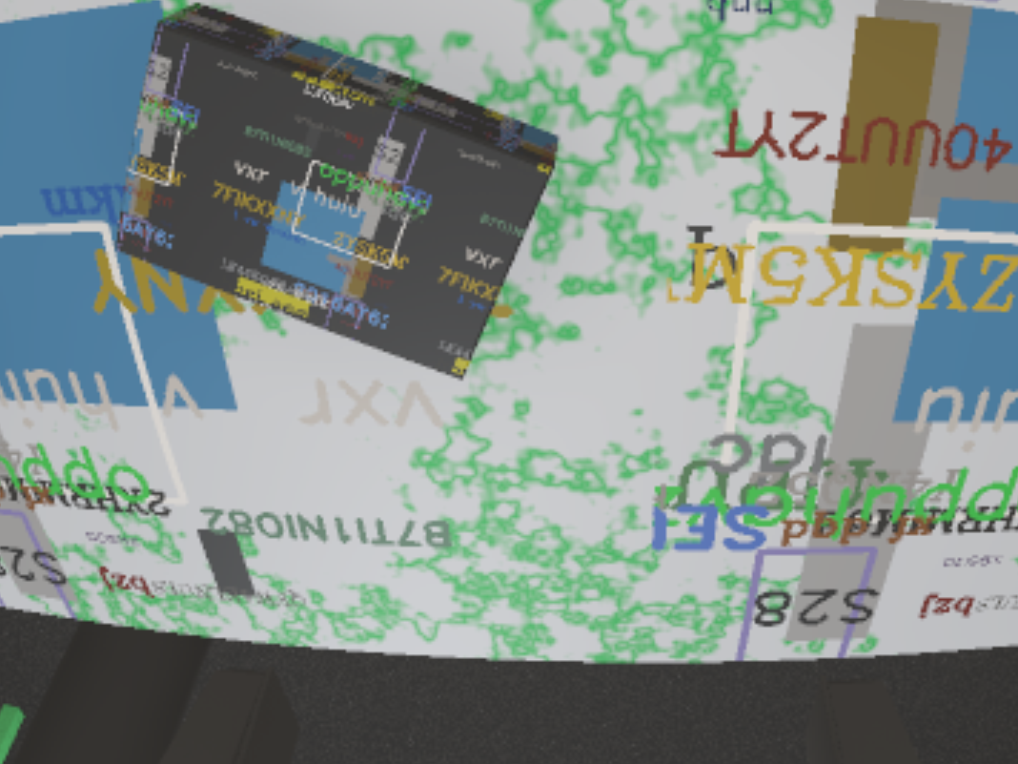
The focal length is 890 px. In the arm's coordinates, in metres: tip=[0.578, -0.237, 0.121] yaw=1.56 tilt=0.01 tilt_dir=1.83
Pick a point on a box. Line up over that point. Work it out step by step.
Box: pixel (327, 187)
Where the gripper would land: (574, 240)
Error right in the picture ≈ -0.051 m
Error up in the picture ≈ 0.024 m
Picture right, in the arm's axes = (cos(yaw), sin(yaw)) = (cos(1.56), sin(1.56)) = (0.011, 1.000)
Picture up, in the arm's axes = (-sin(yaw), cos(yaw)) = (-1.000, 0.011)
Move = error right × picture right + error up × picture up = -0.051 × (0.011, 1.000) + 0.024 × (-1.000, 0.011) = (-0.025, -0.051) m
Target = tip + move = (0.578, -0.237) + (-0.025, -0.051) = (0.553, -0.288) m
Distance to move = √((-0.025)² + (-0.051)²) = 0.057 m
Lined up before the move (within 0.02 m)? 0.057 ≥ 0.02, so no
